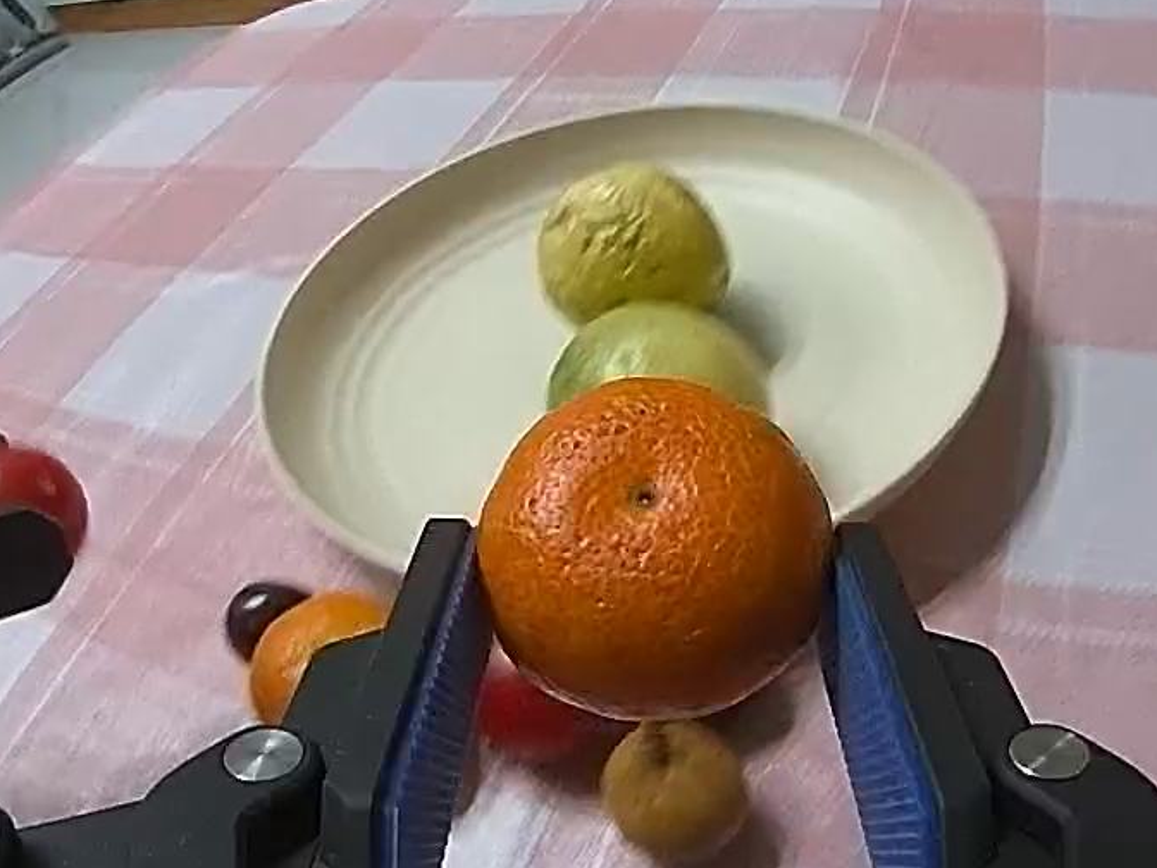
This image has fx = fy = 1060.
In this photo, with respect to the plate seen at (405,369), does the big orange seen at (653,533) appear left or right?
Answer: right
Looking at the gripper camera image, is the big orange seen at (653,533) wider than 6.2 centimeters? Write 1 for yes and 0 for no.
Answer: 0
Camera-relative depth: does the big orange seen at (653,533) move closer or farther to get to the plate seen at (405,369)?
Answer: farther
